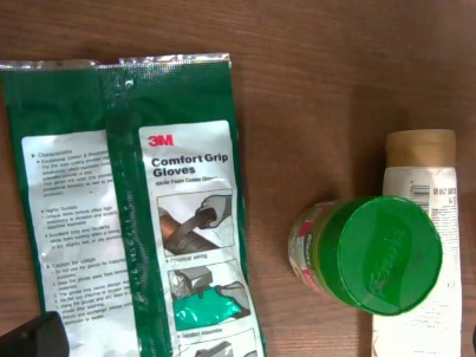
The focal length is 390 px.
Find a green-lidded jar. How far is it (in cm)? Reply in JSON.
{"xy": [364, 247], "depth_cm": 20.5}
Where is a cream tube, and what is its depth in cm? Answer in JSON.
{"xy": [417, 336], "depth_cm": 27.4}
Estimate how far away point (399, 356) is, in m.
0.275
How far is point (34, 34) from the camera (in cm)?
25.0
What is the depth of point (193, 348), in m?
0.243
